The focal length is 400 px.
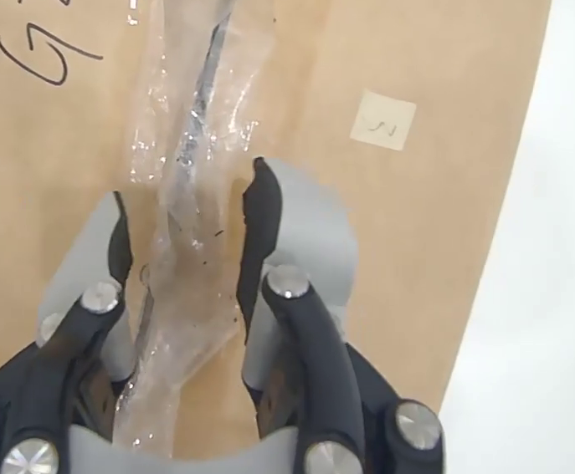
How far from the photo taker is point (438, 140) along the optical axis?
15.6 centimetres

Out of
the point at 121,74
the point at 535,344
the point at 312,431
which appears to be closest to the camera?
the point at 312,431

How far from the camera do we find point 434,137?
6.12 inches

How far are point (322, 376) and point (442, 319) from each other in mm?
104

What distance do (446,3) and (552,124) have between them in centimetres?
23.7

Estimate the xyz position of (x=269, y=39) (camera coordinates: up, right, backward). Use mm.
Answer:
(72, -6, -142)

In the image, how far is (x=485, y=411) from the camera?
1.199 ft

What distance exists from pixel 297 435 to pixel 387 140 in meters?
0.115

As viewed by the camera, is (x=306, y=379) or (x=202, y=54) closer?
(x=306, y=379)

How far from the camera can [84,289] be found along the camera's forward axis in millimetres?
82

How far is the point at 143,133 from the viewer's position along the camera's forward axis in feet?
0.454

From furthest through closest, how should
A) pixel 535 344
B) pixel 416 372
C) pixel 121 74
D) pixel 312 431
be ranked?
pixel 535 344 > pixel 416 372 > pixel 121 74 > pixel 312 431

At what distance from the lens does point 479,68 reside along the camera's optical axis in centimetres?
15.5

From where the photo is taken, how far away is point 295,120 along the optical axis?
147 millimetres

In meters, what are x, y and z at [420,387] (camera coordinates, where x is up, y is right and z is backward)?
(-0.056, 0.048, -0.166)

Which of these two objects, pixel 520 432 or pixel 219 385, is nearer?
pixel 219 385

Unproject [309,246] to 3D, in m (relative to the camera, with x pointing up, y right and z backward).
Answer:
(-0.002, 0.004, -0.098)

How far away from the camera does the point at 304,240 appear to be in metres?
0.098

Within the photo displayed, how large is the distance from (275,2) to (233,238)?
0.089 meters

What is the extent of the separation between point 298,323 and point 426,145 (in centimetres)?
10.2

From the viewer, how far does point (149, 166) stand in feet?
0.457

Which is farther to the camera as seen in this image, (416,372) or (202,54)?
(416,372)

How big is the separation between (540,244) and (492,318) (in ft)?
0.227
